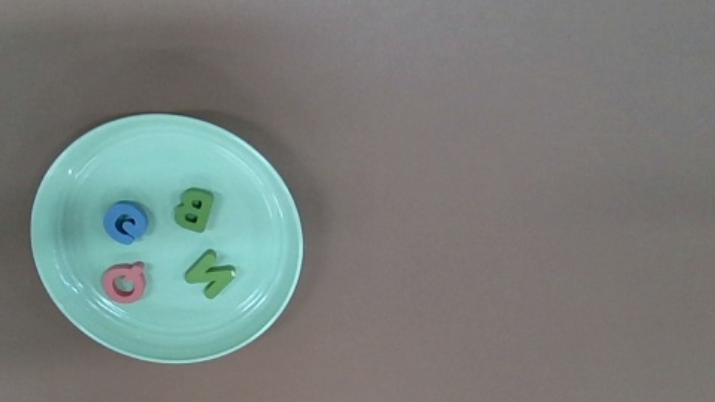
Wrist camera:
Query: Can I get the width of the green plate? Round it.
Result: 20 cm, roughly.
